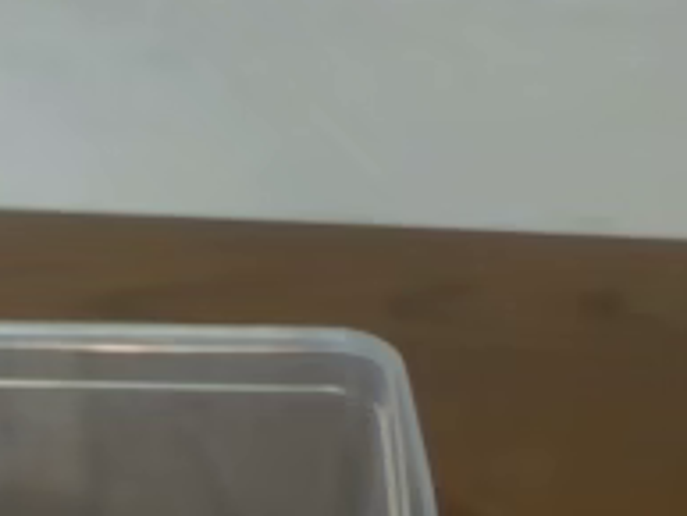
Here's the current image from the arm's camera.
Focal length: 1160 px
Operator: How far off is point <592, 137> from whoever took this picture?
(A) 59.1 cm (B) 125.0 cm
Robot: (A)
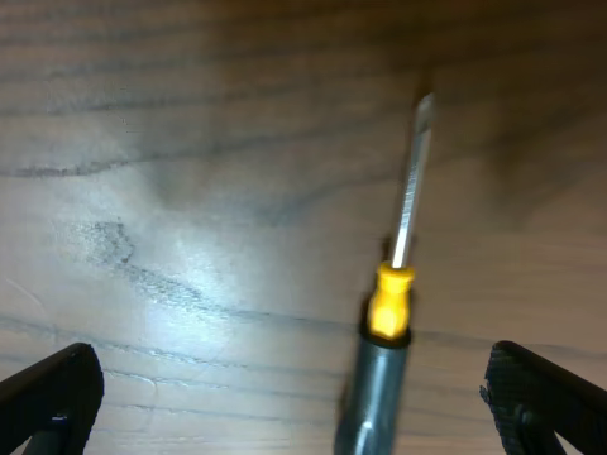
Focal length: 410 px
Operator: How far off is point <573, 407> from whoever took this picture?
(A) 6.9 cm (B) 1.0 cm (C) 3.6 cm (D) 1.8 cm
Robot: (A)
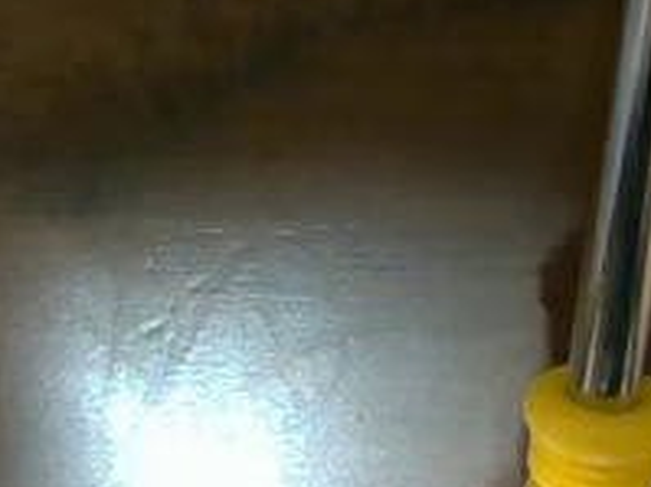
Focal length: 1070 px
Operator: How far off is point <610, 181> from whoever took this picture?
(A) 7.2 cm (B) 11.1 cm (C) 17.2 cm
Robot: (A)
